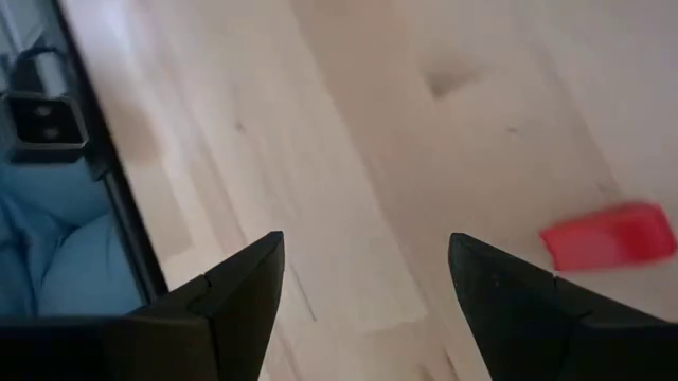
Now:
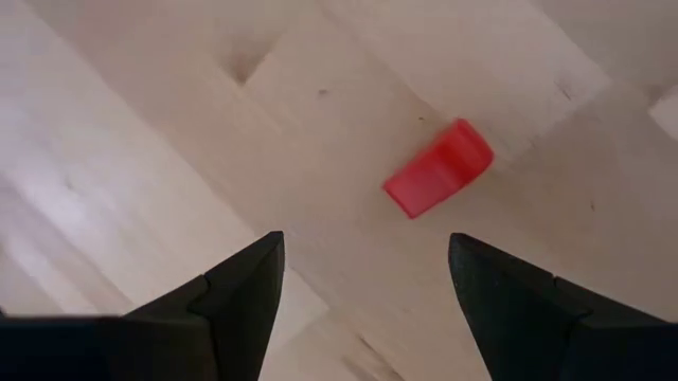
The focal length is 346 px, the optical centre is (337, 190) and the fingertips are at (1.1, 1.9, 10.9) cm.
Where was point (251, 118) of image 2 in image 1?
[432, 129]
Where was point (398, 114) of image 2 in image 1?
[581, 177]
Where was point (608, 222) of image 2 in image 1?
out of view
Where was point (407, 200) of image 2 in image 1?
[561, 254]
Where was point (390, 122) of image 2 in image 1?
[570, 180]
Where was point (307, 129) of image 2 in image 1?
[483, 157]
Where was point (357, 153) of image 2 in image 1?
[525, 196]
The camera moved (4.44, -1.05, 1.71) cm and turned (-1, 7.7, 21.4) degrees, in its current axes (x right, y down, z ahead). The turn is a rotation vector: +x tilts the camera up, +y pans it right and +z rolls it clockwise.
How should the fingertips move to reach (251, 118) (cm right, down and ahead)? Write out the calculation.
In image 1: (432, 129)
Lens distortion: small
Without the rotation = (432, 129) rotated by (1, -7.7, -21.4) degrees = (356, 103)
Disparity in x = 356 − 251 = 105 px
Pixels from centre = 356 − 337 = 19 px
Depth = (focal length × move right − pixels from centre × move ahead) ÷ disparity = (346 × 4.44 − 19 × 1.71) ÷ 105 = (1536.24 − 32.49) ÷ 105 = 1503.75 ÷ 105 = 14.3 cm
Right of the camera = (x − centre x) × depth ÷ focal length = (251 − 337) × 14.3 ÷ 346 = -3.6 cm
Down from the camera = (y − centre y) × depth ÷ focal length = (118 − 190) × 14.3 ÷ 346 = -3.0 cm
Offset = (right, down, depth) − fingertips = (-3.6, -3.0, 14.3) − (1.1, 1.9, 10.9) = (-4.7, -4.9, 3.4) cm
Between the fingers? no
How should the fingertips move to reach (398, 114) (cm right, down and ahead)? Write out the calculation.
In image 1: (581, 177)
Lens distortion: small
Without the rotation = (581, 177) rotated by (1, -7.7, -21.4) degrees = (498, 99)
Disparity in x = 498 − 398 = 100 px
Pixels from centre = 498 − 337 = 161 px
Depth = (focal length × move right − pixels from centre × move ahead) ÷ disparity = (346 × 4.44 − 161 × 1.71) ÷ 100 = (1536.24 − 275.31) ÷ 100 = 1260.93 ÷ 100 = 12.6 cm
Right of the camera = (x − centre x) × depth ÷ focal length = (398 − 337) × 12.6 ÷ 346 = 2.2 cm
Down from the camera = (y − centre y) × depth ÷ focal length = (114 − 190) × 12.6 ÷ 346 = -2.8 cm
Offset = (right, down, depth) − fingertips = (2.2, -2.8, 12.6) − (1.1, 1.9, 10.9) = (1.1, -4.7, 1.7) cm
Between the fingers? no
